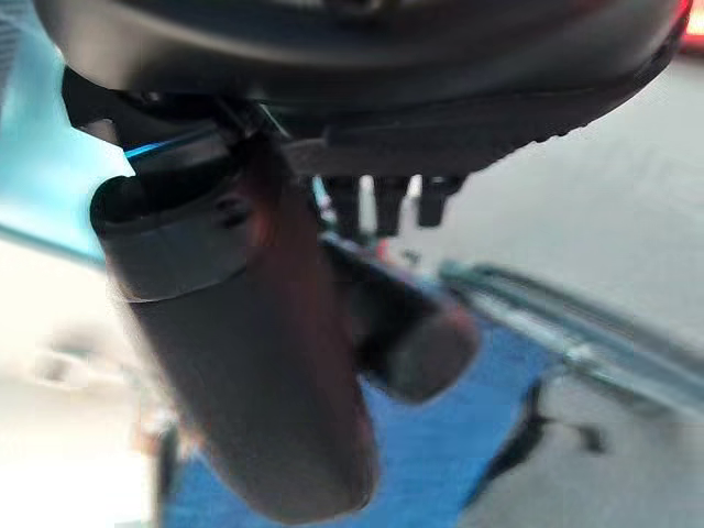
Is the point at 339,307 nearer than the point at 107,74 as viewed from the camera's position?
No

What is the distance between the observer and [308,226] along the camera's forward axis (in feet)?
0.232

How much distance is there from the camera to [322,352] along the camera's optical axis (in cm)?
6.9

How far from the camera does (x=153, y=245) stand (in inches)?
2.15

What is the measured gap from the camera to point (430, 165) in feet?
0.222

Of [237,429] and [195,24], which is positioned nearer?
[195,24]

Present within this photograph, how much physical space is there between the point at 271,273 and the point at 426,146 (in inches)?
1.47

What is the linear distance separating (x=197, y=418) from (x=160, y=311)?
26mm

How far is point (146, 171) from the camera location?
0.054 m

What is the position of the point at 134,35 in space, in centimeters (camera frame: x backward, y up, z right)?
(-4.1, 2.9, -2.7)

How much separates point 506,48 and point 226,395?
0.075 m

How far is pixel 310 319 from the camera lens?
68 mm

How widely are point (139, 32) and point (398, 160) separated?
1.74 inches

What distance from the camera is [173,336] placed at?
0.203 feet

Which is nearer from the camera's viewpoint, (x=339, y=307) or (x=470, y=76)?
(x=470, y=76)

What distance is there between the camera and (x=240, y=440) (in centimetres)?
7.1

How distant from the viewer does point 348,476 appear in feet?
0.266

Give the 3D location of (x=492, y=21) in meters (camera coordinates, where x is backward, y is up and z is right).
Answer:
(-0.044, 0.033, 0.019)

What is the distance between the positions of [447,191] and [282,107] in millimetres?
81

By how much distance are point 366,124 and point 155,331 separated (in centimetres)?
5.4

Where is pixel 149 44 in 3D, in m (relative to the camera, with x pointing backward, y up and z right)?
(-0.042, 0.029, -0.026)
